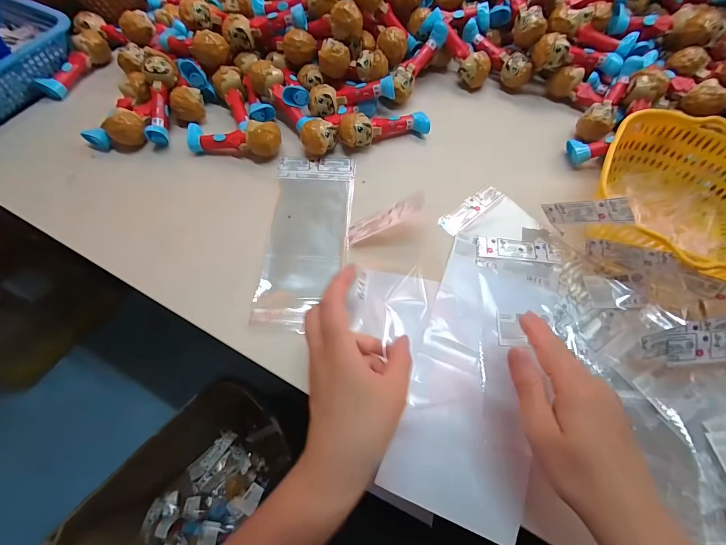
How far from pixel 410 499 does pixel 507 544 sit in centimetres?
8.4

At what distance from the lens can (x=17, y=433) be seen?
107.0cm

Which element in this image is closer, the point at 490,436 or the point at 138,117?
the point at 490,436

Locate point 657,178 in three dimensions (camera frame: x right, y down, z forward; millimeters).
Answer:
(385, -123, 431)

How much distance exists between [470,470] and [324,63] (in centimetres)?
52.8

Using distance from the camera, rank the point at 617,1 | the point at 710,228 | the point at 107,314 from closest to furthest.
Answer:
the point at 710,228
the point at 617,1
the point at 107,314

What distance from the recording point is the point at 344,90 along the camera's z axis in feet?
1.523

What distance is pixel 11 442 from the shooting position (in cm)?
106.8

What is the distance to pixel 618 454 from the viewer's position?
0.678ft

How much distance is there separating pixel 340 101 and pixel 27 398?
1.336 metres

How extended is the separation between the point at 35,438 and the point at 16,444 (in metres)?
0.044

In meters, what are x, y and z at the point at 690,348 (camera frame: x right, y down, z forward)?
(0.305, 0.070, 0.306)

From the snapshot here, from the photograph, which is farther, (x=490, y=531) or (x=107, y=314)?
(x=107, y=314)

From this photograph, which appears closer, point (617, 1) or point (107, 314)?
point (617, 1)

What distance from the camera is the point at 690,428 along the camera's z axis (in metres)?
0.303

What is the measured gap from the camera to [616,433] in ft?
0.688

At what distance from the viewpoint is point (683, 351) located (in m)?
0.307

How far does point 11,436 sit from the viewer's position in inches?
41.92

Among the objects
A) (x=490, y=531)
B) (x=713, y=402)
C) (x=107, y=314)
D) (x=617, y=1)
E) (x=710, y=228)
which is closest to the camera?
(x=490, y=531)

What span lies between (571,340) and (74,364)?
4.536 ft

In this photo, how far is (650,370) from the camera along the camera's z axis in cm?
33.0

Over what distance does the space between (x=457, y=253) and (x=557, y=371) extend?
18.7cm

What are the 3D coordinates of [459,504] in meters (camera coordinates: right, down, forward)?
(0.085, 0.206, 0.292)
